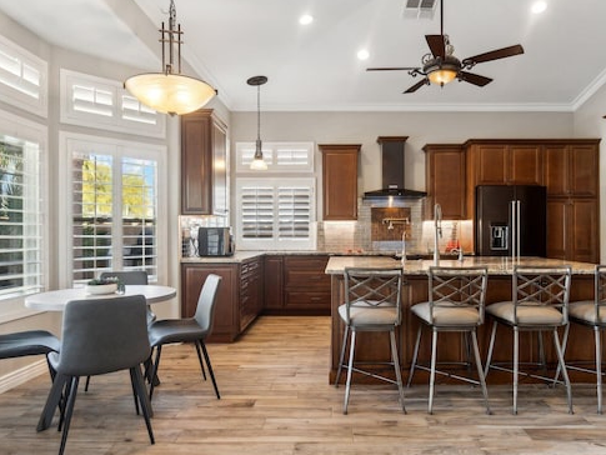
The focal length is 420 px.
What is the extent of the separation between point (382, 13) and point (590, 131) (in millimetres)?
3769

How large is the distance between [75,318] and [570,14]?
5.87 metres

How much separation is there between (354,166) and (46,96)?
4.01 metres

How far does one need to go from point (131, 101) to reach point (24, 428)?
310cm

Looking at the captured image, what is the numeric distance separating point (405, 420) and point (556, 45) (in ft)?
17.1

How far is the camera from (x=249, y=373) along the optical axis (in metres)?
3.70

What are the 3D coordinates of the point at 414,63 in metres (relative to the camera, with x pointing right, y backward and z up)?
(1.53, -5.72, 2.25)

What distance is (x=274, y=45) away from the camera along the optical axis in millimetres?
4979

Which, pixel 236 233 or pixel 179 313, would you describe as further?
pixel 236 233

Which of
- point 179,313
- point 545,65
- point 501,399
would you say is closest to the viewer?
point 501,399

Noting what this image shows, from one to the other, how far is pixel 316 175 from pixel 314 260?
1437mm

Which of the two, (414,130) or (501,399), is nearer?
(501,399)

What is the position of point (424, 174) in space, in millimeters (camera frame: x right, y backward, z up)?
(1933, -6626, 843)

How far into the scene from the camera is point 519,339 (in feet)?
10.9

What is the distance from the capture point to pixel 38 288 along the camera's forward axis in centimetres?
378

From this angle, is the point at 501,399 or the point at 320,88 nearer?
the point at 501,399

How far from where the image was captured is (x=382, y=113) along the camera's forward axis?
672cm

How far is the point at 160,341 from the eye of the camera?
9.81 ft

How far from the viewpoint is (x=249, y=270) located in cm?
528

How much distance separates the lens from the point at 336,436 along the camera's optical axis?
2.52 m

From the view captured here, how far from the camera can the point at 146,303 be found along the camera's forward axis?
2681 millimetres

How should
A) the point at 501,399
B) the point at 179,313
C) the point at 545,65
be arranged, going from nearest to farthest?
the point at 501,399, the point at 179,313, the point at 545,65

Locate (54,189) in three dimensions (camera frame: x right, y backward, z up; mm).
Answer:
(-2295, -3970, 351)
